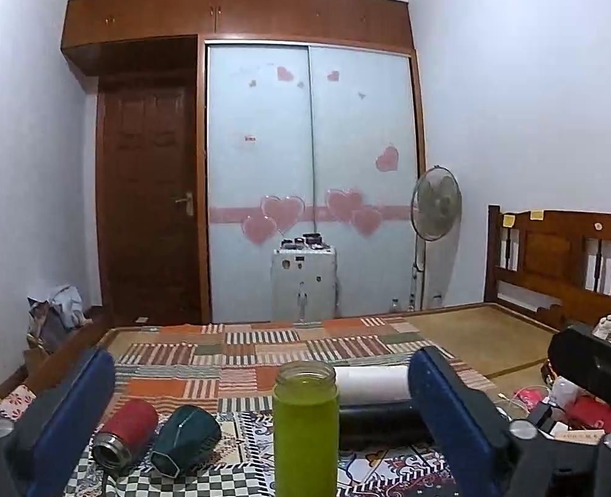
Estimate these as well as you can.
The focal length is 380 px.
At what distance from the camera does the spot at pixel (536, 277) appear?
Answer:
1.48 m
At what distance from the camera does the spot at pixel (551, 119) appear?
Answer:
1.33 m
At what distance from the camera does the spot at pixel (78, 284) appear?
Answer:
2.44 m
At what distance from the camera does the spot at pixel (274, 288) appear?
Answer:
2.07 m
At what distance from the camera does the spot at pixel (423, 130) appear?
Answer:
2.48 m
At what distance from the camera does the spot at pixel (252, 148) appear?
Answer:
2.30 m
